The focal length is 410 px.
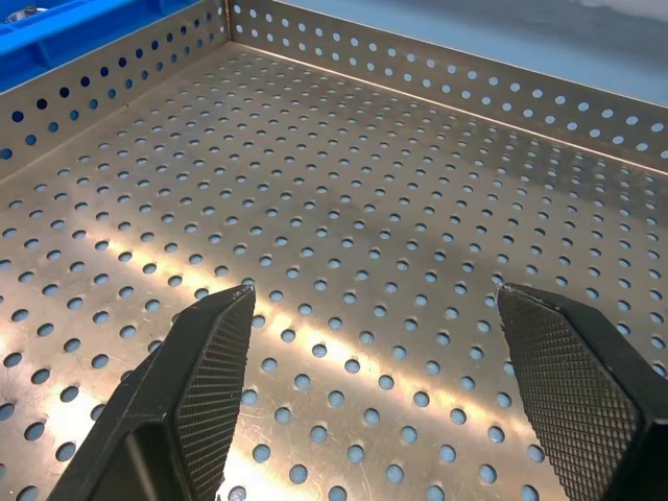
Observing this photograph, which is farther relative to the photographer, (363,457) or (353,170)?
(353,170)

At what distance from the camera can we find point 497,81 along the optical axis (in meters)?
0.307

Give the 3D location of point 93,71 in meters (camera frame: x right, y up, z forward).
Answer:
(-0.152, 0.116, 0.266)

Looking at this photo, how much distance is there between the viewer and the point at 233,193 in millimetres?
247

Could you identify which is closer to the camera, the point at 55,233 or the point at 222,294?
the point at 222,294

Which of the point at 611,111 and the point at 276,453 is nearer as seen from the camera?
the point at 276,453

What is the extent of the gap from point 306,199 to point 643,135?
9.79 inches

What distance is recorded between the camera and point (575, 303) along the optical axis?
8.1cm

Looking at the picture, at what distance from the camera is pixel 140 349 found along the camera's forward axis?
179 mm

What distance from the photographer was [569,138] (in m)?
0.311

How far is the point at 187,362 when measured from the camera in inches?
2.63

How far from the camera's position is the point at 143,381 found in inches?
2.51

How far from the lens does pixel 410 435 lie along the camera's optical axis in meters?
0.166

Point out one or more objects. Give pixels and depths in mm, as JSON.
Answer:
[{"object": "holed floor", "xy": [344, 188], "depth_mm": 259}]

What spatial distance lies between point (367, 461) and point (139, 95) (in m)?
0.293

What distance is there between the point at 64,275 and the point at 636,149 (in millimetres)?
380

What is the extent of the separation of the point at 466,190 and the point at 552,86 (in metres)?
0.111

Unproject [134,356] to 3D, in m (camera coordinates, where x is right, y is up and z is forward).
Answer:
(-0.083, -0.047, 0.177)
